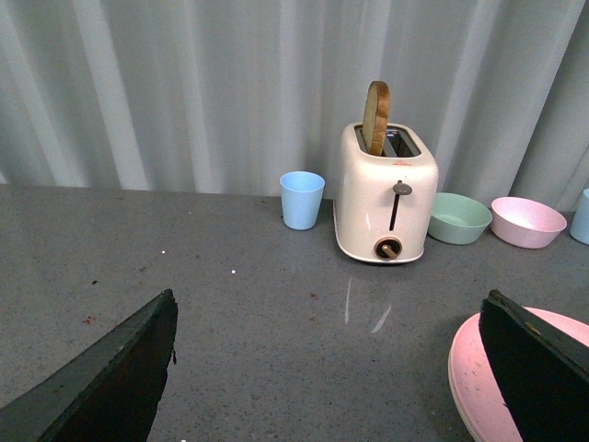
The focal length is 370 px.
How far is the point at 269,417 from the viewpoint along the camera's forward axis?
356 mm

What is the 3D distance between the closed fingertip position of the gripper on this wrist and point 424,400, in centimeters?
34.0

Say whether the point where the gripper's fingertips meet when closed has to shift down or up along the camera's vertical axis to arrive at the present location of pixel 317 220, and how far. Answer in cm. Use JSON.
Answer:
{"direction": "up", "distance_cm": 3.2}

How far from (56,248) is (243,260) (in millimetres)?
306

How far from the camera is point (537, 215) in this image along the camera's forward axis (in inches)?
26.78

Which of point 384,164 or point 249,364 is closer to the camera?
point 249,364

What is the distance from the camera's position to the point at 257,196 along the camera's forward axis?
76.6cm

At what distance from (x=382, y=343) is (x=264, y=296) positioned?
166 mm

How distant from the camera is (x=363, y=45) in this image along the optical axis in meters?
0.601

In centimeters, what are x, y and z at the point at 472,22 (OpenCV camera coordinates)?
(27.6, -31.5, 56.3)

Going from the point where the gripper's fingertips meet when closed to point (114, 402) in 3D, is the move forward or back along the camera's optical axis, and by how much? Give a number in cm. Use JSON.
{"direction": "back", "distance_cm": 3.1}

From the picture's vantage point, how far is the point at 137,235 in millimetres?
626

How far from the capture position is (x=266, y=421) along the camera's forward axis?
1.156ft

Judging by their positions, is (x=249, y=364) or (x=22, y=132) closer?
(x=249, y=364)

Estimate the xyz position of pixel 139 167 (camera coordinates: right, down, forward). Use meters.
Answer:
(-0.313, -0.120, 0.740)

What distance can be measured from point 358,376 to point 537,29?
0.573 metres

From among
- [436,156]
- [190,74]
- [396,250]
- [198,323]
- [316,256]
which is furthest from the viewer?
[436,156]

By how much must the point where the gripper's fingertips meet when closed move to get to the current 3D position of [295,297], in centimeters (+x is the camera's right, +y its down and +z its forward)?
(-0.7, 7.6, 40.1)

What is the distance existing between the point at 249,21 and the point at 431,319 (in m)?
0.539

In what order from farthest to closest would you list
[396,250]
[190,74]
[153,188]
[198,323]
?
[153,188], [190,74], [396,250], [198,323]

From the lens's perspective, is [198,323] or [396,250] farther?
[396,250]

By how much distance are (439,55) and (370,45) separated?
12.1 cm

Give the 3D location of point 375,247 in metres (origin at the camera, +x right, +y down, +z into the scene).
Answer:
(0.119, 0.030, 0.536)

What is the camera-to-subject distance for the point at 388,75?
64.1 cm

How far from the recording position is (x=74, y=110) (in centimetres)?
70.6

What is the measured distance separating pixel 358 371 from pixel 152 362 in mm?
361

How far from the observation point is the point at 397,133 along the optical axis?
0.656 m
